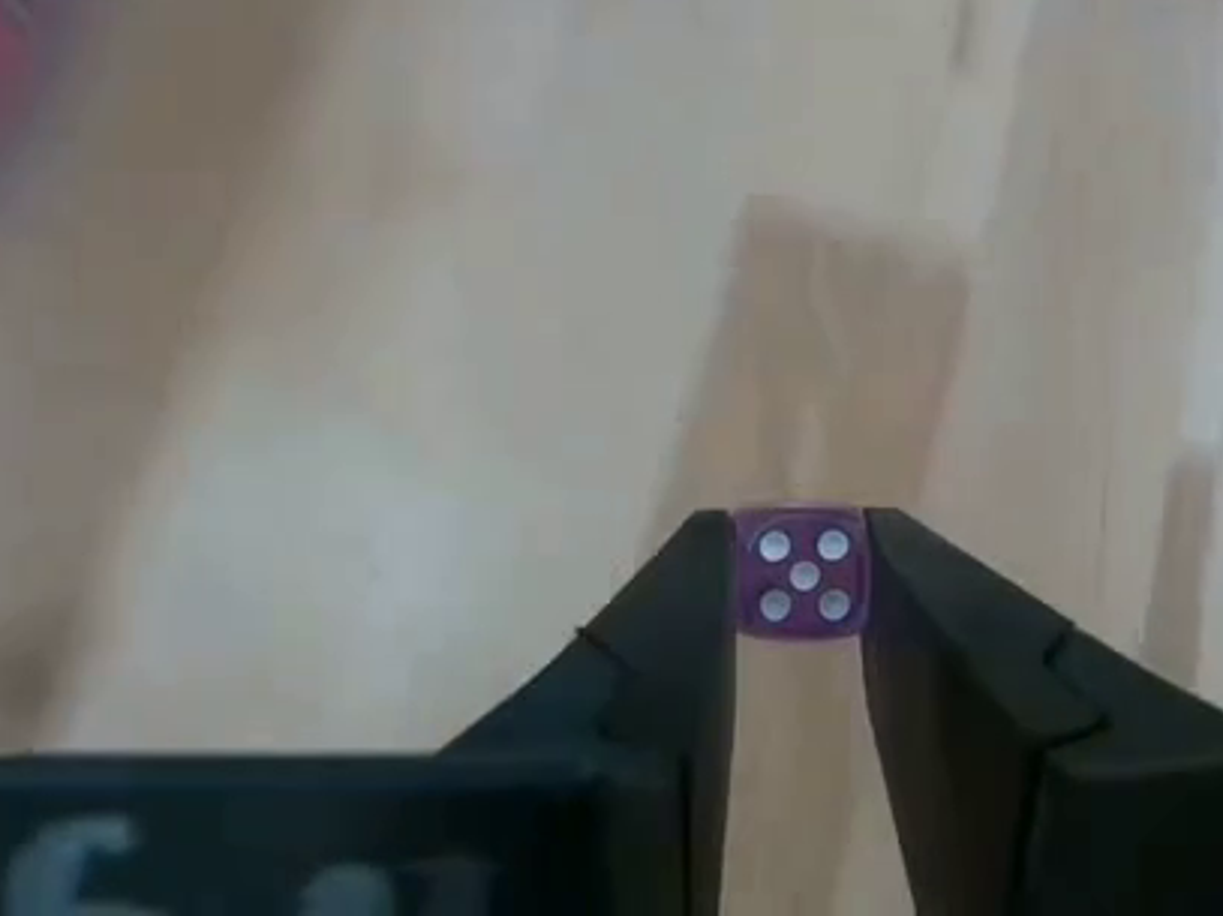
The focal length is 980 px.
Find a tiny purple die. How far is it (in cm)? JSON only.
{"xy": [803, 560], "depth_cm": 10.1}
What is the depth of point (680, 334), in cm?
17.9
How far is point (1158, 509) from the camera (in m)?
0.18
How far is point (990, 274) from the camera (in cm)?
18.5
